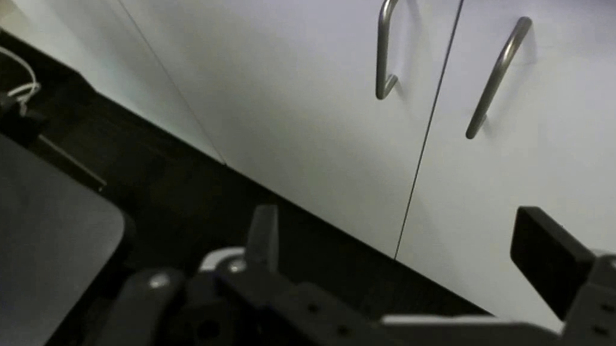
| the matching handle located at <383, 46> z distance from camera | 31.5 centimeters |
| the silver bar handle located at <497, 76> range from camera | 27.7 centimeters |
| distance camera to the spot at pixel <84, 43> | 89.5 centimeters |
